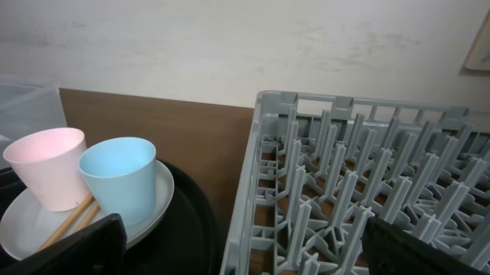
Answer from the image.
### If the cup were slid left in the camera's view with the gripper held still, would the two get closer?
no

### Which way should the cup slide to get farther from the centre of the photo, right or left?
left

